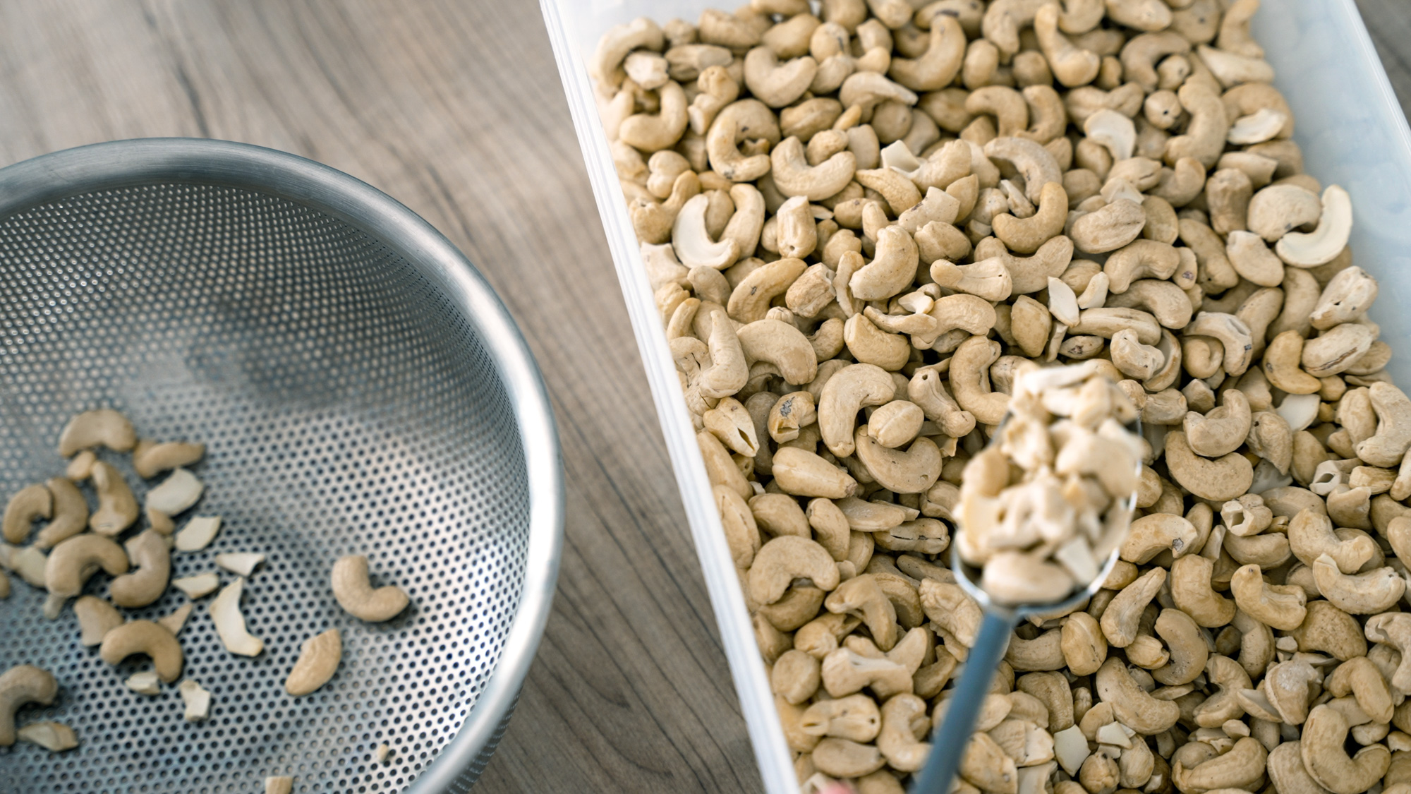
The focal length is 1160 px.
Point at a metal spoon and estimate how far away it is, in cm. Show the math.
Position in the image: (990, 657)
Edges: (911, 792), (1137, 420)
Size in pixels = √((1137 − 911)² + (792 − 420)²) = 435 px
True size ≈ 11.1 cm
Distance = focal length × true size ÷ size in pixels = 1160 × 11.1 ÷ 435 = 29.6 cm
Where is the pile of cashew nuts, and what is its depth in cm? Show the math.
Position in the image: (1050, 485)
Edges: (1007, 603), (1095, 361)
Size in pixels = √((1095 − 1007)² + (603 − 361)²) = 258 px
True size ≈ 6.5 cm
Distance = focal length × true size ÷ size in pixels = 1160 × 6.5 ÷ 258 = 29.2 cm
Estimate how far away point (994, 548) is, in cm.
28.6
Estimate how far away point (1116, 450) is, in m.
0.290
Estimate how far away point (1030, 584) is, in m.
0.277
